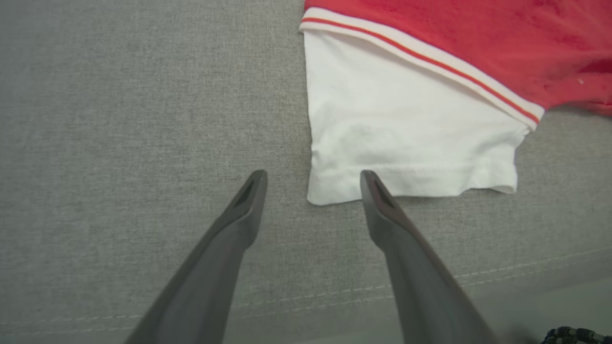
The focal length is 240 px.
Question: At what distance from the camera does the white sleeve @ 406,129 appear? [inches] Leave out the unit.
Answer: 5.0

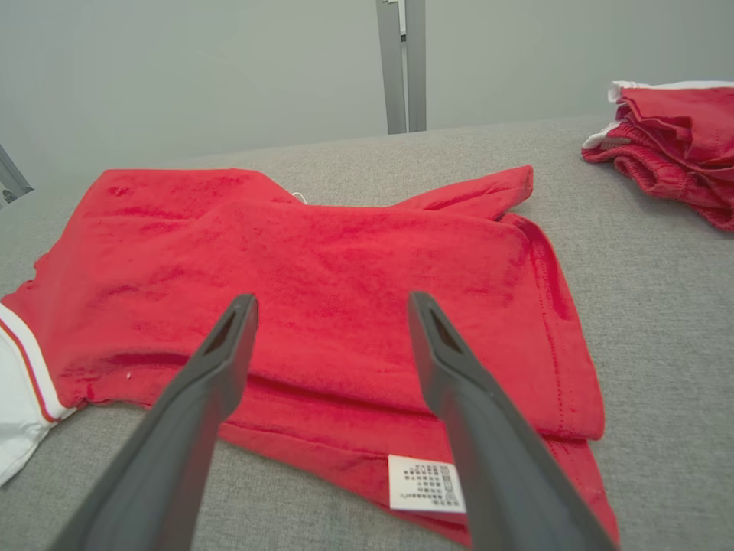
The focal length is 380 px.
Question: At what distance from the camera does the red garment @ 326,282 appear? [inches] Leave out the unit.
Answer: 8.7

